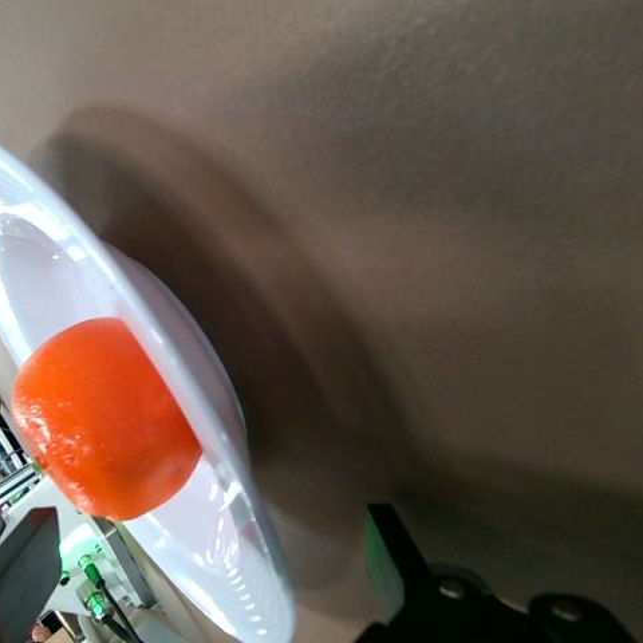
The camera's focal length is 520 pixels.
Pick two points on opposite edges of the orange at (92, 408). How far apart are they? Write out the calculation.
Real size ≈ 7.0 cm
Opposite edges: (49, 340), (155, 506)
Size in pixels = √((155 − 49)² + (506 − 340)²) = 197 px
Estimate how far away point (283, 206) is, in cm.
11.6
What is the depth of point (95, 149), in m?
0.17
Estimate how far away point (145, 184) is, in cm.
15.7
